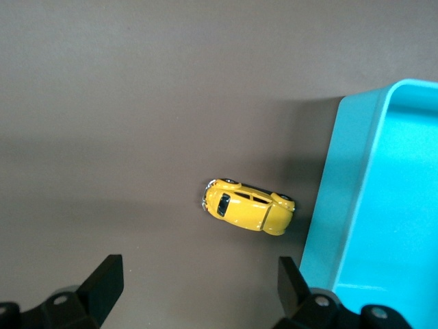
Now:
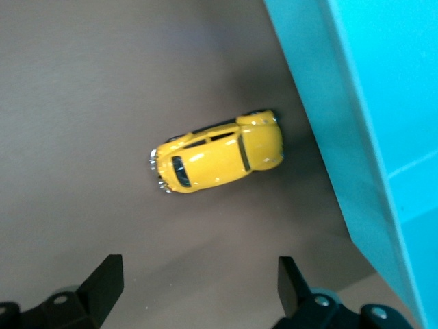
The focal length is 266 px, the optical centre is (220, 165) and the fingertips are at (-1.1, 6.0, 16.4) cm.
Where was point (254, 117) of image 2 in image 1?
[283, 200]
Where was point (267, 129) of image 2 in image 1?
[285, 211]
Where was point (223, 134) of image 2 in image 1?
[261, 199]
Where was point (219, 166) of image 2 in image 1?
[244, 215]
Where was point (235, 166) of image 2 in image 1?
[253, 221]
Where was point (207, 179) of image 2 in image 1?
[232, 217]
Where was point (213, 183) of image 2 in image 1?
[232, 221]
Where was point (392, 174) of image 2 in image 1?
[340, 284]
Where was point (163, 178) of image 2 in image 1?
[207, 199]
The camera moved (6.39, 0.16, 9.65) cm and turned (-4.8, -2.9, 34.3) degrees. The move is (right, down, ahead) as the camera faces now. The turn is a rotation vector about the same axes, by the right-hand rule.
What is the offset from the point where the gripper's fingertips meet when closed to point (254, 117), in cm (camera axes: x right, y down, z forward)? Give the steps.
In image 1: (283, 200)
Lens distortion: small
Corrected for the turn = (283, 200) rotated by (4.8, 2.9, -34.3) degrees = (299, 133)
Disparity in x = 299 - 254 = 45 px
Pixels from centre = 299 - 220 = 79 px
Depth = (focal length × move right - pixels from centre × move ahead) / disparity = (266 × 6.39 - 79 × 9.65) / 45 = (1699.74 - 762.35) / 45 = 937.39 / 45 = 20.8 cm
Right of the camera = (x - centre x) × depth / focal length = (254 - 220) × 20.8 / 266 = 2.7 cm
Down from the camera = (y - centre y) × depth / focal length = (117 - 165) × 20.8 / 266 = -3.8 cm
From the fingertips = (right, down, depth) - fingertips = (2.7, -3.8, 20.8) - (-1.1, 6.0, 16.4) = (3.8, -9.8, 4.4) cm
Between the fingers? no
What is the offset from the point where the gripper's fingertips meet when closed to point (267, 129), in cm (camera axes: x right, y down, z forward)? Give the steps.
In image 1: (285, 211)
Lens distortion: small
Corrected for the turn = (285, 211) rotated by (4.8, 2.9, -34.3) degrees = (307, 141)
Disparity in x = 307 - 267 = 40 px
Pixels from centre = 307 - 220 = 87 px
Depth = (focal length × move right - pixels from centre × move ahead) / disparity = (266 × 6.39 - 87 × 9.65) / 40 = (1699.74 - 839.55) / 40 = 860.19 / 40 = 21.5 cm
Right of the camera = (x - centre x) × depth / focal length = (267 - 220) × 21.5 / 266 = 3.8 cm
Down from the camera = (y - centre y) × depth / focal length = (129 - 165) × 21.5 / 266 = -2.9 cm
From the fingertips = (right, down, depth) - fingertips = (3.8, -2.9, 21.5) - (-1.1, 6.0, 16.4) = (4.9, -8.9, 5.1) cm
Between the fingers? no
